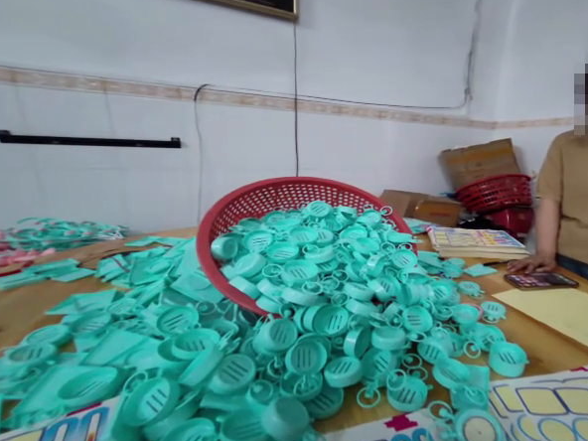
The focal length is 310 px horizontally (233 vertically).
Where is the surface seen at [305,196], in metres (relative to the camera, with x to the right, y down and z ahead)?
(0.029, -0.074, 0.721)

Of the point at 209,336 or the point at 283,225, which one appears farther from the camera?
the point at 283,225

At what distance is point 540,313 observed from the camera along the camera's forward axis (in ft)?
1.675

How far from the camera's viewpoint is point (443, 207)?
1.551 m

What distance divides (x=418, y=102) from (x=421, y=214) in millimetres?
957

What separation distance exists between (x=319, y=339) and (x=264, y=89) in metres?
1.539

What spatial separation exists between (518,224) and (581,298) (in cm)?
131.9

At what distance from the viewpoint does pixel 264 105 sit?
1.671 meters

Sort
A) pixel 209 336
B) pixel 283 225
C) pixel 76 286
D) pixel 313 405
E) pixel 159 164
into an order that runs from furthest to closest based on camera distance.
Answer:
pixel 159 164
pixel 76 286
pixel 283 225
pixel 209 336
pixel 313 405

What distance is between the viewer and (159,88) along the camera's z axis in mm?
1459

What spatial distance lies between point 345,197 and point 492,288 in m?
0.435

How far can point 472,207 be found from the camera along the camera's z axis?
1.711m

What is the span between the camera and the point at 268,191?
686 mm

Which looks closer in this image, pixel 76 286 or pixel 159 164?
pixel 76 286

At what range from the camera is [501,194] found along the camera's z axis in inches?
63.23

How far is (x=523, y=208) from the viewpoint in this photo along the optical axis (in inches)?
64.22

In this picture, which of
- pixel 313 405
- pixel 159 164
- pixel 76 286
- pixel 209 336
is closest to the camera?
pixel 313 405

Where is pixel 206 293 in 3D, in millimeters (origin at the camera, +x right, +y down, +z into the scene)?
(-136, 162, 616)

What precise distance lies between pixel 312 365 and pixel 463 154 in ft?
5.828

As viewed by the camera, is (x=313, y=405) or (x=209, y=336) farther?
(x=209, y=336)

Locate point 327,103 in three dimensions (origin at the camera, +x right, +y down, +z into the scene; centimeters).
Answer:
(17.6, -83.7, 164.8)

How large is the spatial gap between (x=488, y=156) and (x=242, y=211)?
1.639 metres

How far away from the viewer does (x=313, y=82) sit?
5.271 ft
